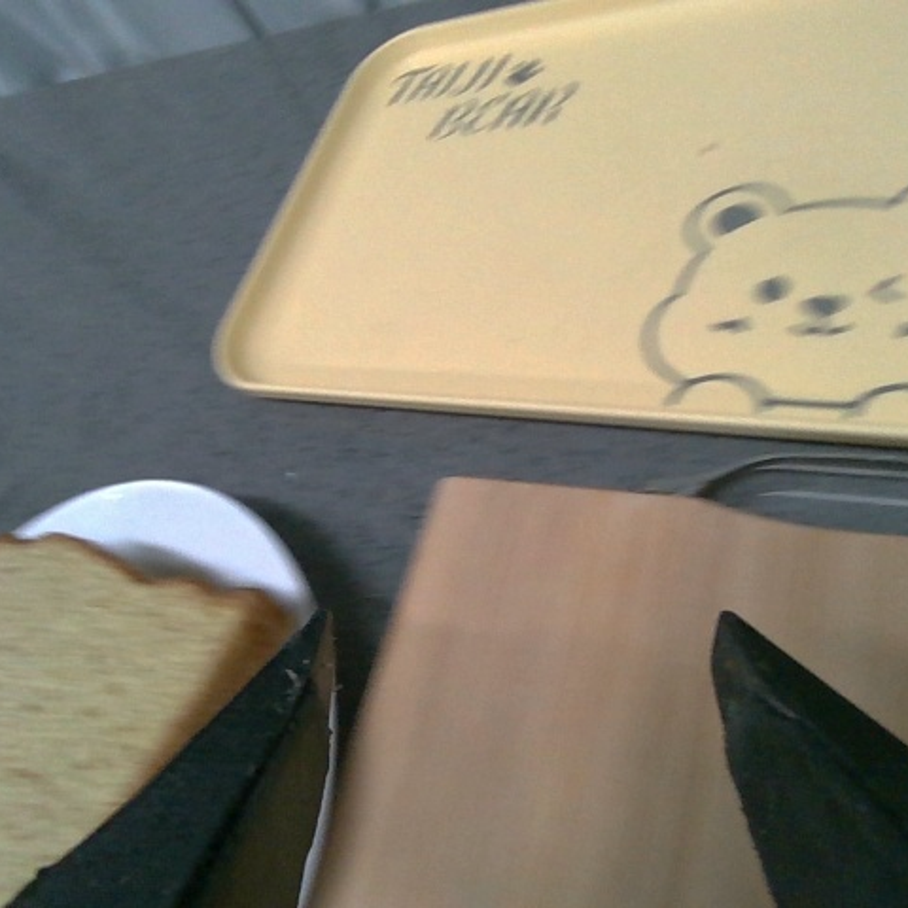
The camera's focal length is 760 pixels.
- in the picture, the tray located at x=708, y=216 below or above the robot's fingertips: above
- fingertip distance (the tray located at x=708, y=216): 21.2 centimeters
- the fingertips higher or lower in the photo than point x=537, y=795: higher
